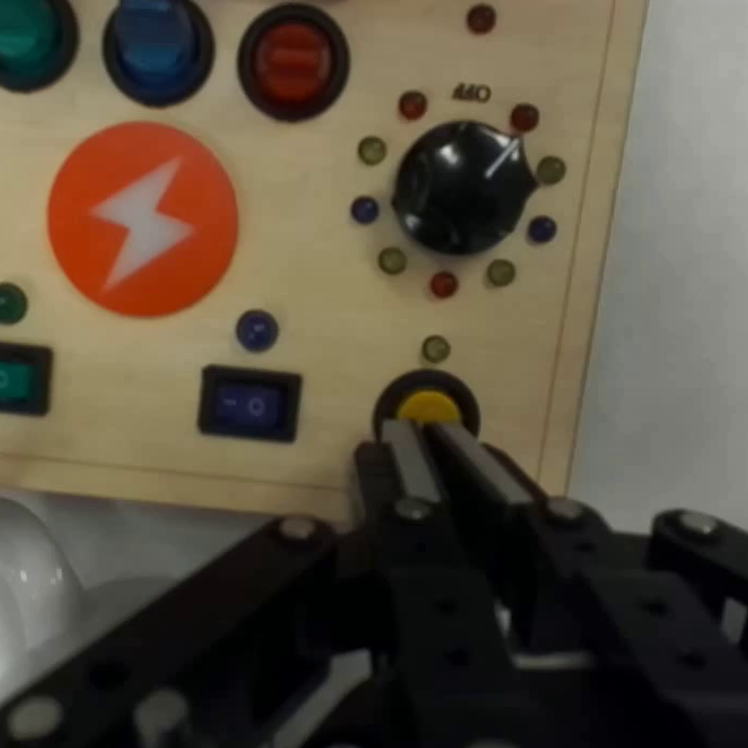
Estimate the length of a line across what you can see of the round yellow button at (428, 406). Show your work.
Real size ≈ 1.3 cm
Edge pixels: (399, 406), (458, 406)
Apparent size = 458 − 399 = 59 px
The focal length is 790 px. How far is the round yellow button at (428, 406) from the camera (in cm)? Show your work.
Distance from the camera = focal length × real size ÷ apparent size = 790 × 1.3 ÷ 59 = 17.4 cm
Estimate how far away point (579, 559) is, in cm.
11.6
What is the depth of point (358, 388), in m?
0.17
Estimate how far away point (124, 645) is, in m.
0.10
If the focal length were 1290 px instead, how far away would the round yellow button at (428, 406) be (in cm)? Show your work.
Distance from the camera = focal length × real size ÷ apparent size = 1290 × 1.3 ÷ 59 = 28.4 cm
